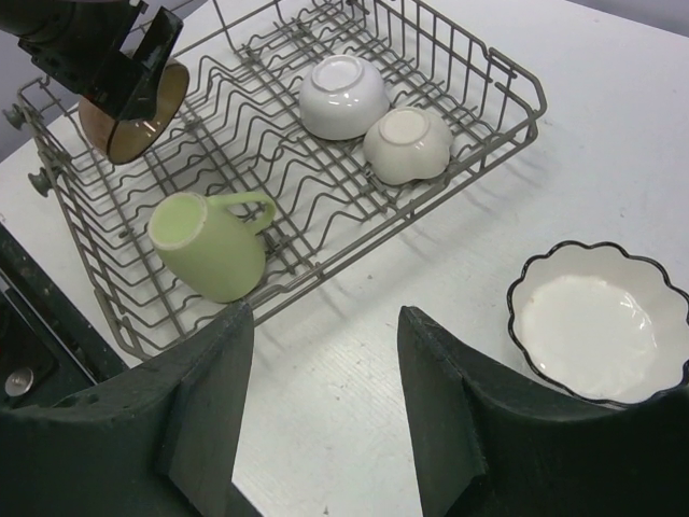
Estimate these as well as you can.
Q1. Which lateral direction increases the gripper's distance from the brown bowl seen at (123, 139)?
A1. Right.

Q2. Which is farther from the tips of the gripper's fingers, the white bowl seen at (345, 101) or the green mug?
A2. The white bowl.

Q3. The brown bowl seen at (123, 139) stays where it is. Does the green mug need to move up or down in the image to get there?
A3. Up.

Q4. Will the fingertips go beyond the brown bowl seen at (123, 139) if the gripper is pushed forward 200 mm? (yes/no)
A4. No.

